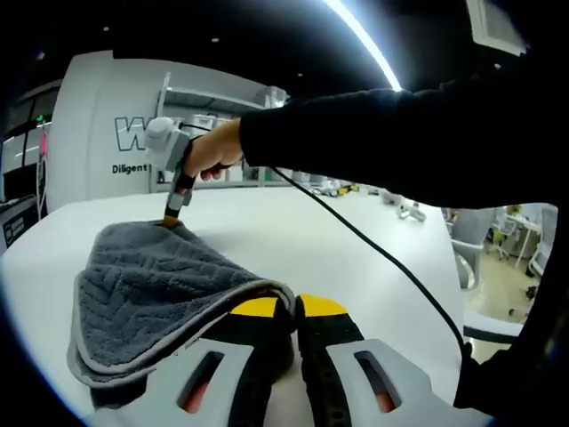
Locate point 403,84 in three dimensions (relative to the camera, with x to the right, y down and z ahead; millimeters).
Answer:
(2187, -2413, 2476)

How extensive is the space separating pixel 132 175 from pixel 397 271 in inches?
110.35

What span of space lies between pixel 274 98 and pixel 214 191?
2.383 meters

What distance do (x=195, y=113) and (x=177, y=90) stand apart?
72.7 centimetres

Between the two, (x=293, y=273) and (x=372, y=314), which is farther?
(x=293, y=273)

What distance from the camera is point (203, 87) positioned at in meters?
2.236

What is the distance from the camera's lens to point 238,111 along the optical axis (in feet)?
8.611

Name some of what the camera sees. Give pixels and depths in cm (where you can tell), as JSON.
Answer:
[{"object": "black cable", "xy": [373, 245]}, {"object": "dark sleeve", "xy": [391, 133]}, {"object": "grey towel", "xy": [151, 294]}, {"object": "white table", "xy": [293, 240], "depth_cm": 35.4}]

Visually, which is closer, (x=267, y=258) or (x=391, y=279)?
(x=391, y=279)

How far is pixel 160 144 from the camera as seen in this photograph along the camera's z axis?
0.691ft

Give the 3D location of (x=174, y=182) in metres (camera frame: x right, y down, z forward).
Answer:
(-0.168, -0.044, 0.243)

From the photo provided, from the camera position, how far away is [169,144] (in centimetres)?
21.8

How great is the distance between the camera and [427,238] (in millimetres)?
397

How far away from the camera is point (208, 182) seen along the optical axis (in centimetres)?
234.9

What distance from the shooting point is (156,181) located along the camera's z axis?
1.878m

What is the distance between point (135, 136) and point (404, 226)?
2886 millimetres

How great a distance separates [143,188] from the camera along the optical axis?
2.006m

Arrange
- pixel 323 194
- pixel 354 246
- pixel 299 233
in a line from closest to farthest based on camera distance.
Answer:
pixel 354 246, pixel 299 233, pixel 323 194
